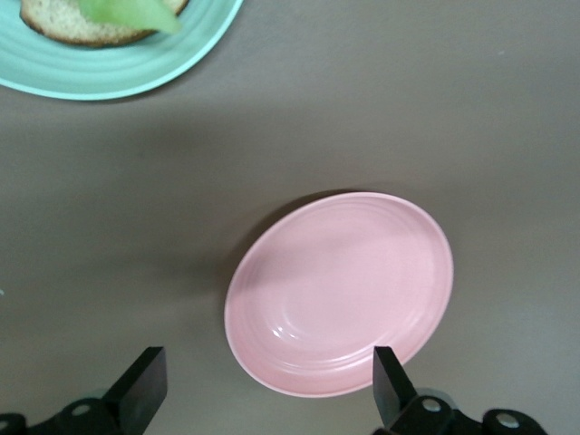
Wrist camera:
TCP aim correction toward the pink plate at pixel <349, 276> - 0.059 m right / 0.001 m up
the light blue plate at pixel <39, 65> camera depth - 0.191 m
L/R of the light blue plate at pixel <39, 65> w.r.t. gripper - left
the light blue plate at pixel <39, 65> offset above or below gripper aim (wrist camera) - 0.145 m up
